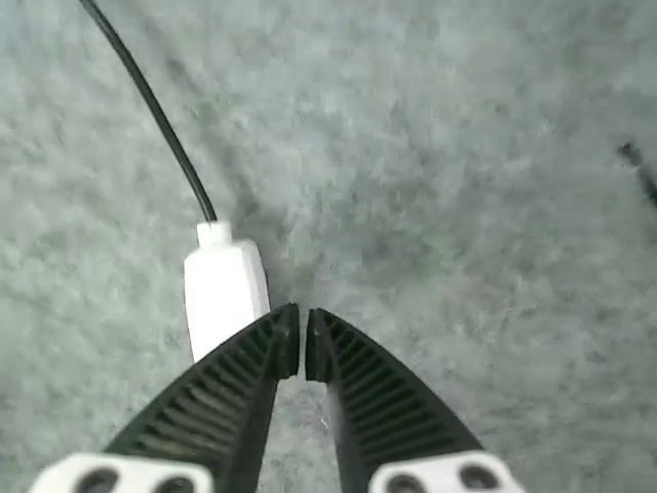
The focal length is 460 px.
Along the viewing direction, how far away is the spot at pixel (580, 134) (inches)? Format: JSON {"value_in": 6.0}
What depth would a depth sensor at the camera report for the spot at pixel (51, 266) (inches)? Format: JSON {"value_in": 6.3}
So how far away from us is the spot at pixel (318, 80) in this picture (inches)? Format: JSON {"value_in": 5.9}
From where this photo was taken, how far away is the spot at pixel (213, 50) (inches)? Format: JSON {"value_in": 5.9}
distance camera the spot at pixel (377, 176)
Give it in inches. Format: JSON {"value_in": 6.1}
